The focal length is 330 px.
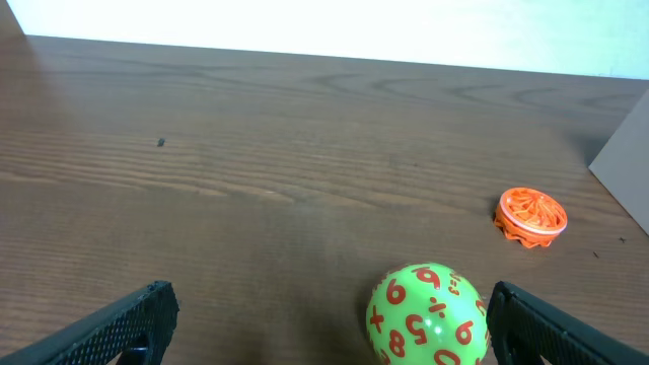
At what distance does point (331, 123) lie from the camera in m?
0.398

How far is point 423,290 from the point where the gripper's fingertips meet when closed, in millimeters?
87

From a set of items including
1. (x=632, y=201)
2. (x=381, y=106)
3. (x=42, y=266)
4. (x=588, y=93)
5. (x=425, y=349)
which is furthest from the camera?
(x=588, y=93)

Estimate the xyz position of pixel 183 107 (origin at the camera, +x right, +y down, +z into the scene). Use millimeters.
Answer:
(-180, -94, 409)

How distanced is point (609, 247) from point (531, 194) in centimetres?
7.7

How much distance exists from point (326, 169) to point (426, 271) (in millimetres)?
178

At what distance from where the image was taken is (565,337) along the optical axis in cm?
6.7

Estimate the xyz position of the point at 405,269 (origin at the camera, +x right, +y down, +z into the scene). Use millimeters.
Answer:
(43, 47, 181)

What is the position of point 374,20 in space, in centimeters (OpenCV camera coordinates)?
(7.4, -25.5, 51.5)

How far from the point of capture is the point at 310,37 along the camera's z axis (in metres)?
0.538

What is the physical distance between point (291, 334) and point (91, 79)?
460mm

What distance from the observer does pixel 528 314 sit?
80 mm

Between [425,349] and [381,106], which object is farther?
[381,106]

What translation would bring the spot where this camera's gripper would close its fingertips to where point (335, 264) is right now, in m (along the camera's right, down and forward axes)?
(0.007, 0.028, 0.155)

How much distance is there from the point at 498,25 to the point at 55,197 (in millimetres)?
609

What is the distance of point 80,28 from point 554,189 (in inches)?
28.87

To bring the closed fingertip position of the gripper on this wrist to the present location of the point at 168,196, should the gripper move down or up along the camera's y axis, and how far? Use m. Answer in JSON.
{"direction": "up", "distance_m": 0.022}

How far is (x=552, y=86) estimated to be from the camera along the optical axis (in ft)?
1.677

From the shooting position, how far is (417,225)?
0.283 m

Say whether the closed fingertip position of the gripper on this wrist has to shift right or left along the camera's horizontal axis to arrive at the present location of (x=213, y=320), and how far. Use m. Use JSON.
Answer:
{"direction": "left", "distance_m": 0.073}

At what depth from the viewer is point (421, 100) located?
1.490 feet

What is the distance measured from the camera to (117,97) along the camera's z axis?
1.377 feet

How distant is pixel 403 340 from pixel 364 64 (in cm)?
46.5

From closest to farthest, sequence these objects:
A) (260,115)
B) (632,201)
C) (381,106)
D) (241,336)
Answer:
(241,336) < (632,201) < (260,115) < (381,106)

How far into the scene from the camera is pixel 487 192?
1.051 feet

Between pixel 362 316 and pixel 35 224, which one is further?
pixel 35 224
